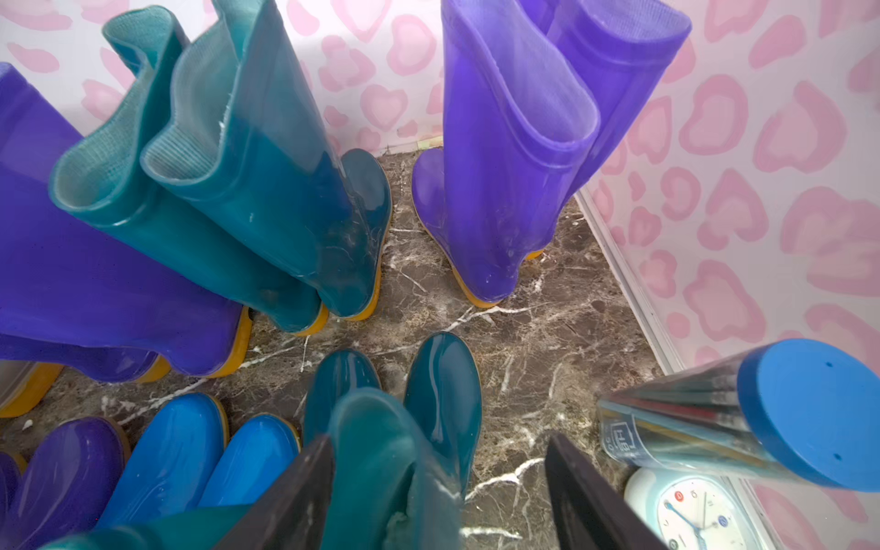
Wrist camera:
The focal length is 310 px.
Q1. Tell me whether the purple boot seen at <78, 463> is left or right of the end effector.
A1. The lateral correction needed for the purple boot seen at <78, 463> is to the left.

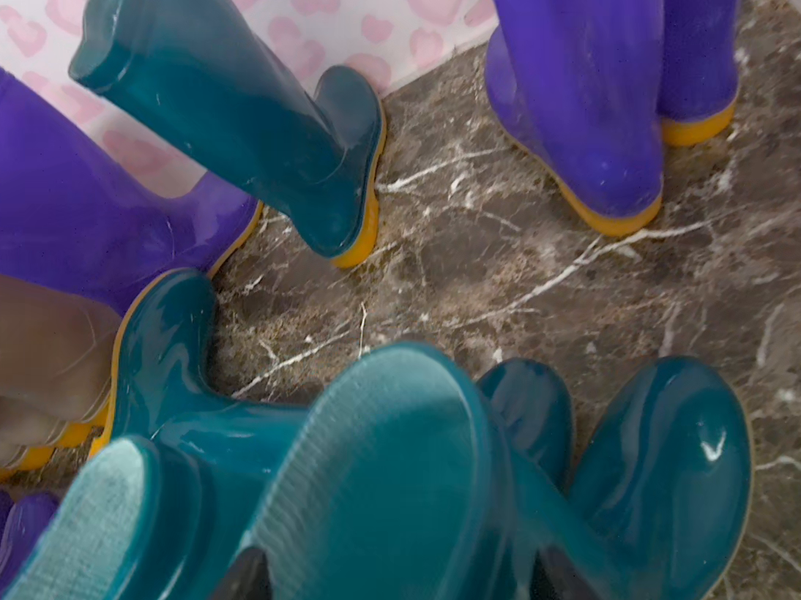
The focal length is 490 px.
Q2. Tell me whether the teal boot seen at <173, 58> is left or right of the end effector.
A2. The lateral correction needed for the teal boot seen at <173, 58> is to the left.

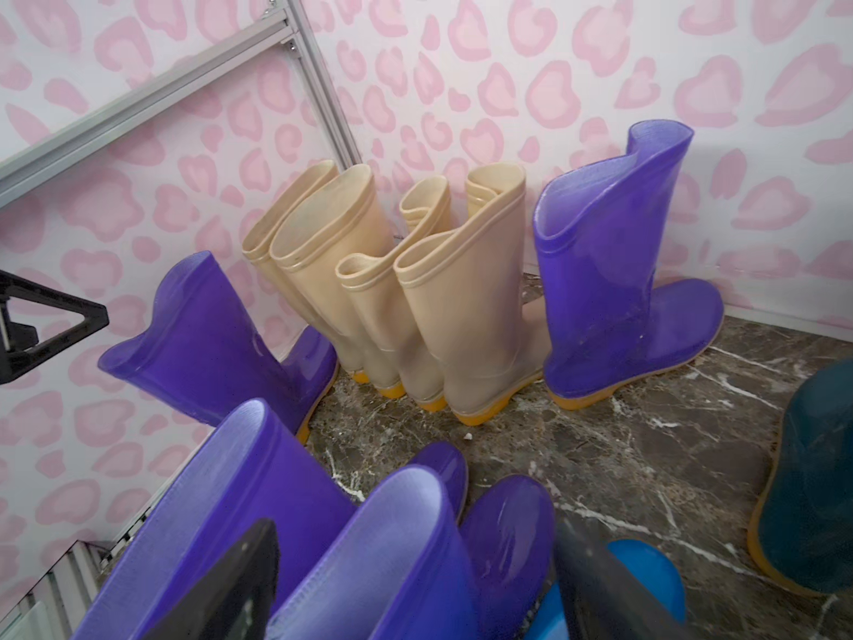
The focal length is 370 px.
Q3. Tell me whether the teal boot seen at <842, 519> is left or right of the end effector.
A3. The lateral correction needed for the teal boot seen at <842, 519> is to the right.

